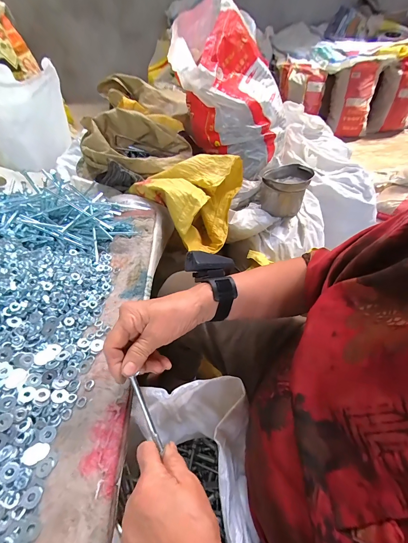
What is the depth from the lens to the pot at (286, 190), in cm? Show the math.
Edges: (262, 177), (312, 177)
Real span across the view ≈ 16.0 cm
Span in the image = 312 − 262 = 50 px
Focal length ≈ 260 px
Depth = focal length × real span ÷ span in the image = 260 × 16.0 ÷ 50 = 83.2 cm
